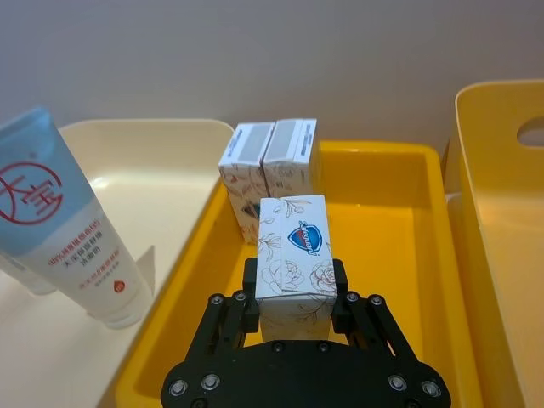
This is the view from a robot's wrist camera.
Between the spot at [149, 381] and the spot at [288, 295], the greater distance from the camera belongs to the spot at [149, 381].
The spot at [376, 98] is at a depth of 30 cm.
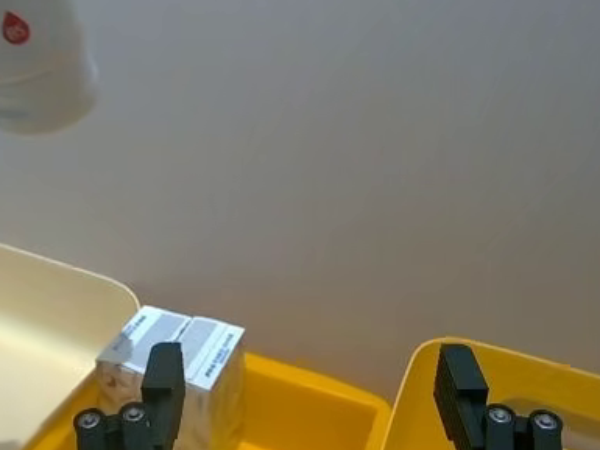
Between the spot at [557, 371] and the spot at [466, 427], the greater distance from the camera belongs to the spot at [557, 371].
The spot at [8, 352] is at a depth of 49 cm.
